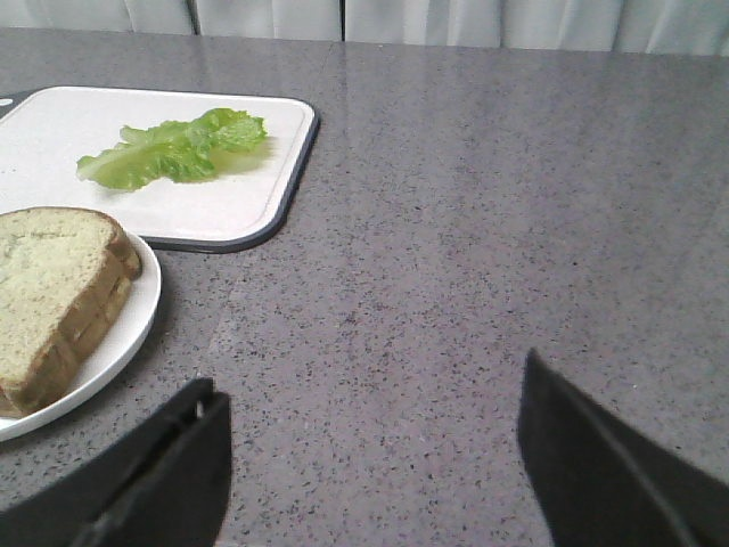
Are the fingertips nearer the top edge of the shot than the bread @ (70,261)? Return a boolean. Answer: false
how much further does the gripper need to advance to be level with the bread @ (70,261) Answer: 22.3 cm
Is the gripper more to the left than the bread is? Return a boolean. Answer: false
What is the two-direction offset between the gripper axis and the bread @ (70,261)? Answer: left by 18.2 cm and down by 5.1 cm
